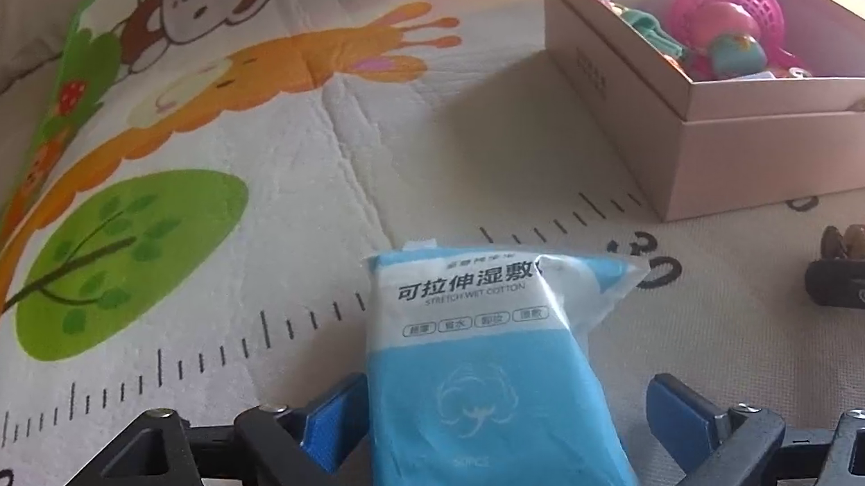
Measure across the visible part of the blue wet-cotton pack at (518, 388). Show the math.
Physical size ≈ 5.4 cm
Edge pixels: (367, 387), (602, 390)
Apparent size = √((602 − 367)² + (390 − 387)²) = 235 px
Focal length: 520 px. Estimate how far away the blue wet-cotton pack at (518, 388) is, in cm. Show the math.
Depth = focal length × physical size / apparent size = 520 × 5.4 / 235 = 11.9 cm
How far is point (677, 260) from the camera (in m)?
0.209
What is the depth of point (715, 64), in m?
0.303
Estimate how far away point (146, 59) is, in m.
0.502
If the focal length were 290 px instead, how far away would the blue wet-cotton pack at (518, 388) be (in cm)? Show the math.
Depth = focal length × physical size / apparent size = 290 × 5.4 / 235 = 6.7 cm
